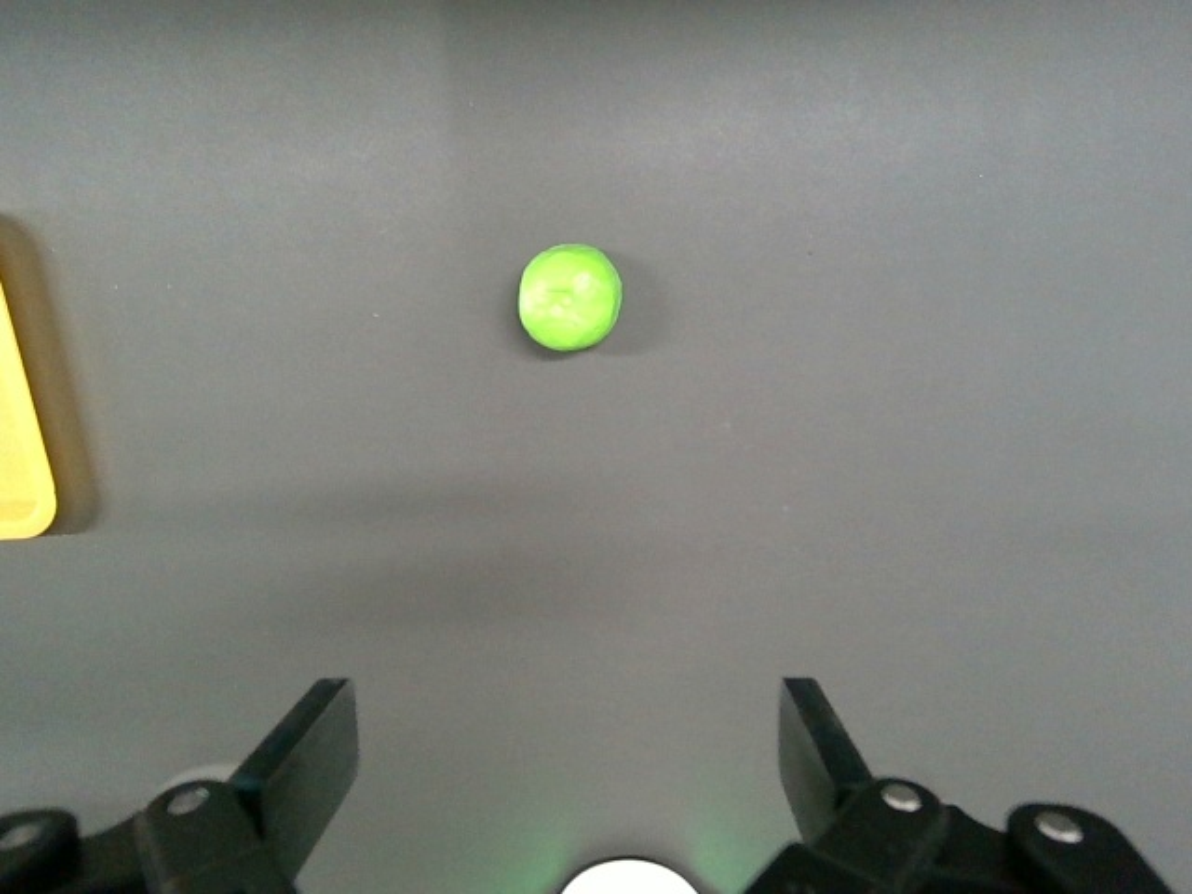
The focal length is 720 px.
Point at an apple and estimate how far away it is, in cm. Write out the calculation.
Position in the image: (570, 300)
Edge pixels: (570, 244), (570, 351)
Apparent span = 351 - 244 = 107 px
Real span ≈ 7.1 cm
Depth = focal length * real span / apparent span = 720 * 7.1 / 107 = 47.8 cm
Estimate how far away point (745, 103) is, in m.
0.515
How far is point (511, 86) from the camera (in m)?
0.516
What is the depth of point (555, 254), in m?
0.485
